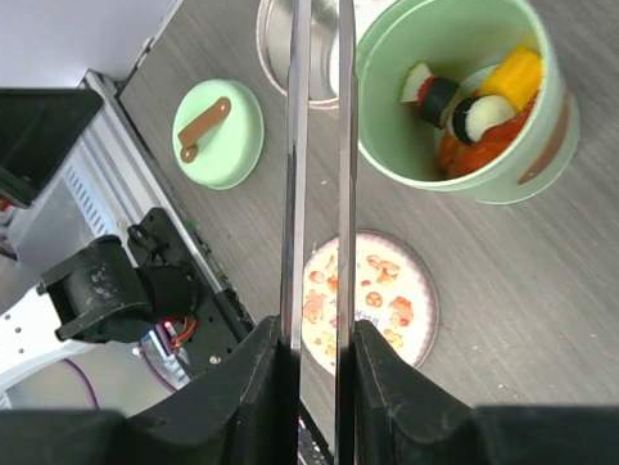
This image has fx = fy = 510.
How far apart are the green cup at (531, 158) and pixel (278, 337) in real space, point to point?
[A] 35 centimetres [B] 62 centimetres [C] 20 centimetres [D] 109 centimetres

[C]

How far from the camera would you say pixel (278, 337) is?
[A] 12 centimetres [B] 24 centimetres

[A]

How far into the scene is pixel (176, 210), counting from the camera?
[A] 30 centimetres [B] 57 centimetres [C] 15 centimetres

[B]

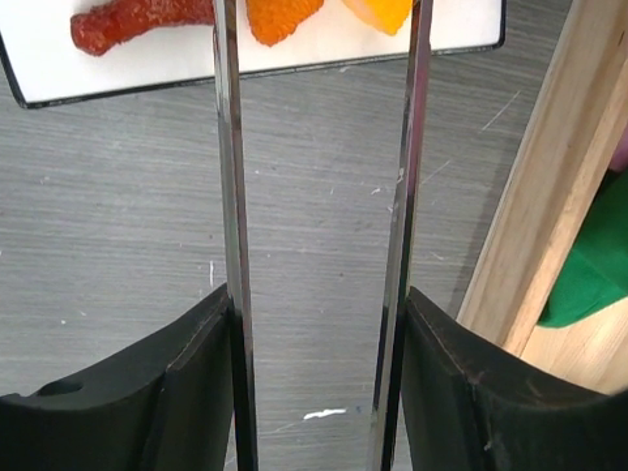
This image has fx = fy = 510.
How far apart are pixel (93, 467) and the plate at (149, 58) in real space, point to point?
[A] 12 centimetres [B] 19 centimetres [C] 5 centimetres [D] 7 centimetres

[B]

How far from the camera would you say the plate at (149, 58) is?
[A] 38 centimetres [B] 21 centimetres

[B]

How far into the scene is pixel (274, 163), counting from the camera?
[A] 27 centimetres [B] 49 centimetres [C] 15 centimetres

[A]

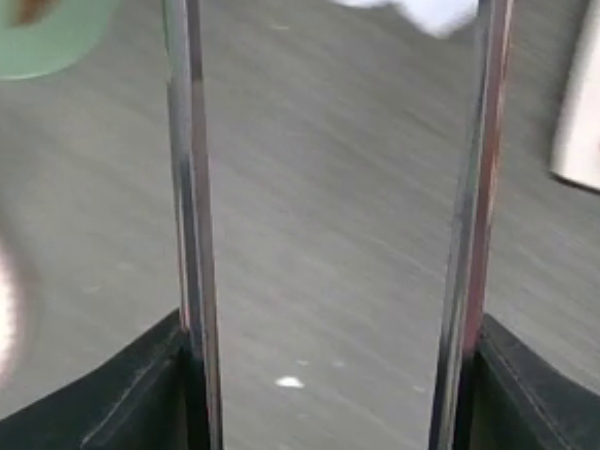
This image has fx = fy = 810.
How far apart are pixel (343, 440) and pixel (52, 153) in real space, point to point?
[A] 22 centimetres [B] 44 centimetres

[A]

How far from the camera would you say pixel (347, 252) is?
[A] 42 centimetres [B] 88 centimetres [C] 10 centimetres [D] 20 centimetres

[A]

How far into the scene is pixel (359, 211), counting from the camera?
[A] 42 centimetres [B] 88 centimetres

[A]

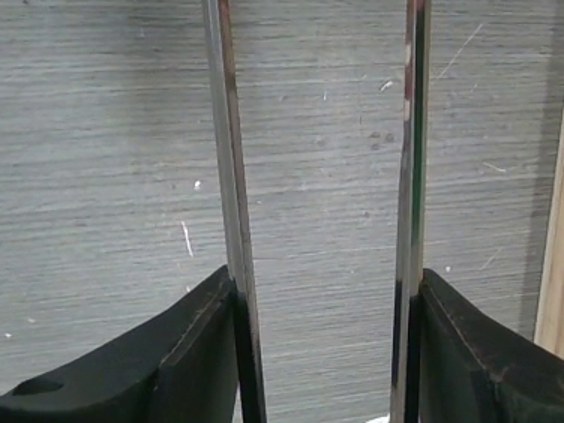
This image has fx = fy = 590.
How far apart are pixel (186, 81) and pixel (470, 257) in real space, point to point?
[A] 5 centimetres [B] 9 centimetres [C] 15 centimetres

[C]

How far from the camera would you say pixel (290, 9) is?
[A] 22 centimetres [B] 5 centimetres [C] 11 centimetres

[A]

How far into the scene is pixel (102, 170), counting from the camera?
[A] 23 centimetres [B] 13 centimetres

[A]

